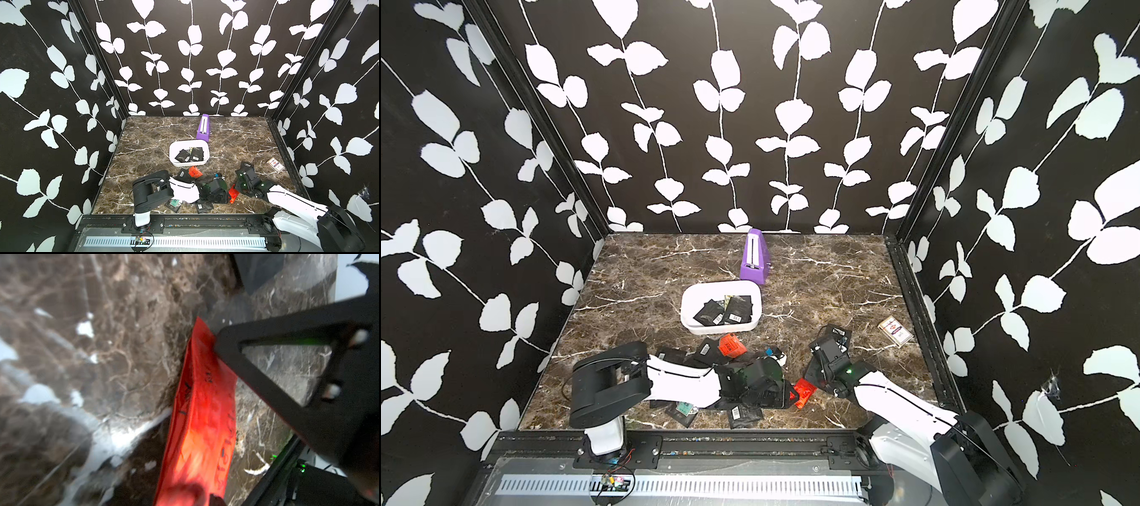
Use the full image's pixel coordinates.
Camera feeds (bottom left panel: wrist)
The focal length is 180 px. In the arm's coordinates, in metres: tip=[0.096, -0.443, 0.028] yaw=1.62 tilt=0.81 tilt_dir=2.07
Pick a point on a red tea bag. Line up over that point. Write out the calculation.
Red tea bag: pixel (204, 417)
Going straight down, the gripper lands at: (181, 504)
Error right in the picture ≈ 0.009 m
Error up in the picture ≈ 0.043 m
Picture right, in the arm's axes = (cos(yaw), sin(yaw)) = (cos(1.62), sin(1.62)) = (-0.049, 0.999)
Picture up, in the arm's axes = (-sin(yaw), cos(yaw)) = (-0.999, -0.049)
Move = error right × picture right + error up × picture up = 0.009 × (-0.049, 0.999) + 0.043 × (-0.999, -0.049) = (-0.043, 0.007) m
Target = tip + move = (0.096, -0.443) + (-0.043, 0.007) = (0.053, -0.436) m
Length of the move = √((-0.043)² + 0.007²) = 0.044 m
Already lined up (within 0.02 m)? 0.044 ≥ 0.02, so no
